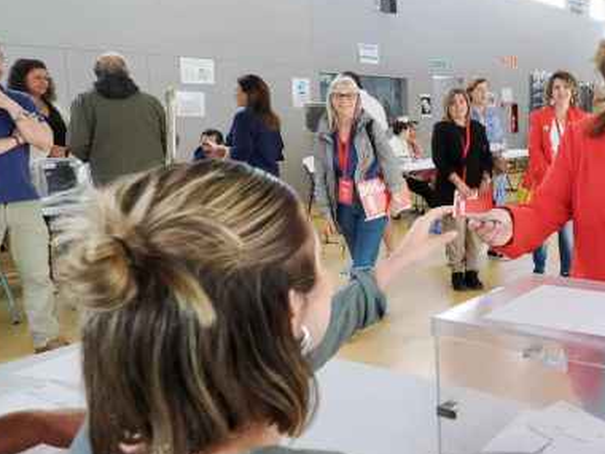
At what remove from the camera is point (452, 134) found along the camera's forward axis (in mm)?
4824

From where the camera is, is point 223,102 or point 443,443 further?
point 223,102

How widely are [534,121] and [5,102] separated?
323 cm

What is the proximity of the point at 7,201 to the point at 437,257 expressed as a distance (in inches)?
150

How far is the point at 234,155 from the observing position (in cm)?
586

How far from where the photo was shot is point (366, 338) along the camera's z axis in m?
4.04

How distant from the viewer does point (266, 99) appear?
18.8 feet

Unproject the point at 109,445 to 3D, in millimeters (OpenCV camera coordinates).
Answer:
(-192, 218, 727)

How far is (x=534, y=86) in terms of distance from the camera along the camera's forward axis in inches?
549

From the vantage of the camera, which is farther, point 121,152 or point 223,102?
point 223,102

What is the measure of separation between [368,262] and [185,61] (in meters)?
4.71

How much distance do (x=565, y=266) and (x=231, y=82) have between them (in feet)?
16.3

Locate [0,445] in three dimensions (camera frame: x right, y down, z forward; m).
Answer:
(-0.52, 0.38, 1.29)

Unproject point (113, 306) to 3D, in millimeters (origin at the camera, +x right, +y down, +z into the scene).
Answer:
(-174, 74, 676)

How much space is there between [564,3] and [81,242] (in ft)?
52.2

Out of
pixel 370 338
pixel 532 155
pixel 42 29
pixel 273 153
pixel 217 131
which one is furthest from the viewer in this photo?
pixel 217 131

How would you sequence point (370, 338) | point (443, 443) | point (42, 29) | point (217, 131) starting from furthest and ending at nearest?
point (217, 131) → point (42, 29) → point (370, 338) → point (443, 443)

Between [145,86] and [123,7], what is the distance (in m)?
0.82

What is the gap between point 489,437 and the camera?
118 cm

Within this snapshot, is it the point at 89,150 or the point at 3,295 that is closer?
the point at 89,150

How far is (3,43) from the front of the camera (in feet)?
21.8

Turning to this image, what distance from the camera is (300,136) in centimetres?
960

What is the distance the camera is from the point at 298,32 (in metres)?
9.39
